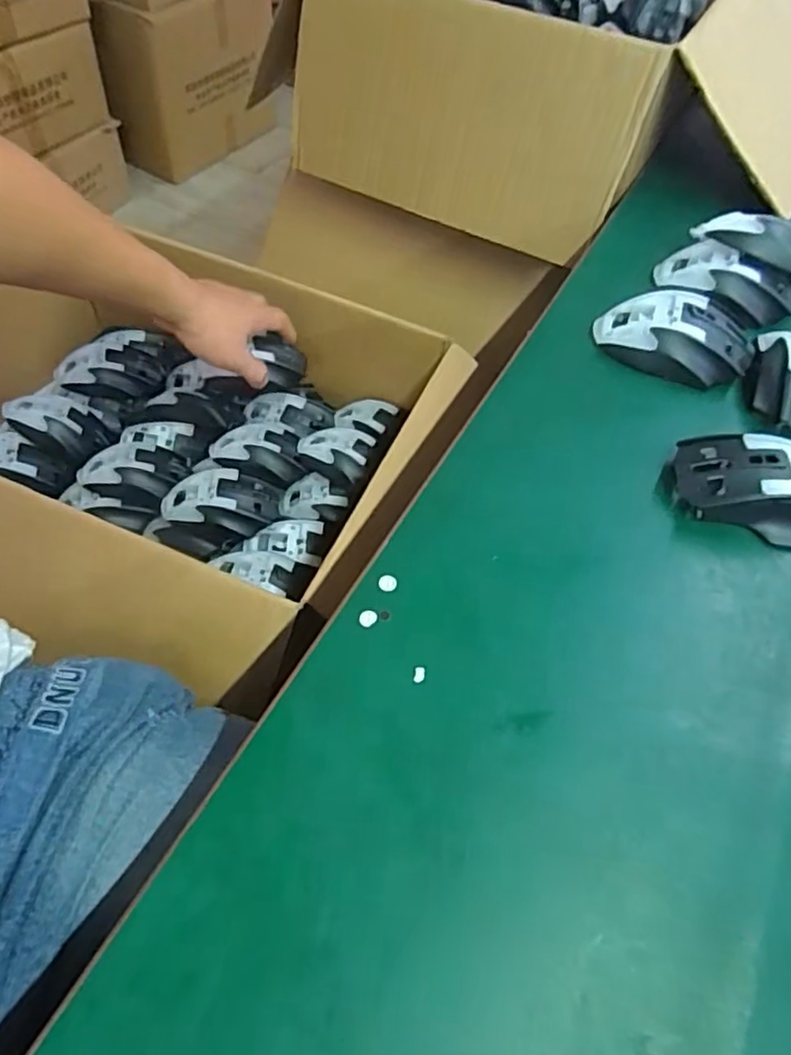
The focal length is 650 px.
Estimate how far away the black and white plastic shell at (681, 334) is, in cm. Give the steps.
Edges: (596, 318), (747, 369)
Actual size: about 12.4 cm
Apparent size = sqrt((747 - 596)^2 + (369 - 318)^2) = 159 px
Distance from the camera = focal length * actual size / apparent size = 650 * 12.4 / 159 = 50.7 cm
